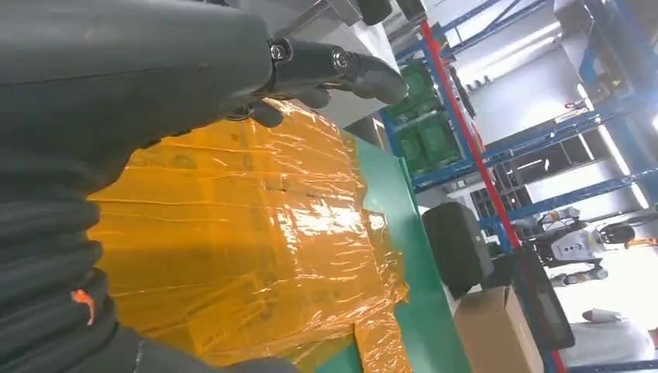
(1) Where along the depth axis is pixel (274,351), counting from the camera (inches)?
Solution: 10.7
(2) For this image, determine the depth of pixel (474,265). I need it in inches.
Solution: 30.9
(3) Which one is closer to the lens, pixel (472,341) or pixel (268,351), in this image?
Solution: pixel (268,351)
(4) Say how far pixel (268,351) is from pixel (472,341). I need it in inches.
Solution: 24.4
